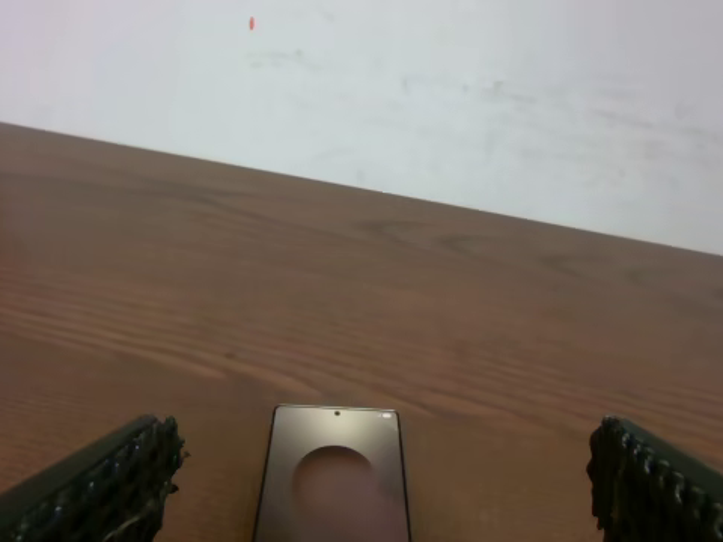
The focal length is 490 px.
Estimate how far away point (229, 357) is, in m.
0.334
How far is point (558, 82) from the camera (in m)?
0.538
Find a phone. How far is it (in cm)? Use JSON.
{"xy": [333, 479], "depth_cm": 27.0}
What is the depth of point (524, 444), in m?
0.312
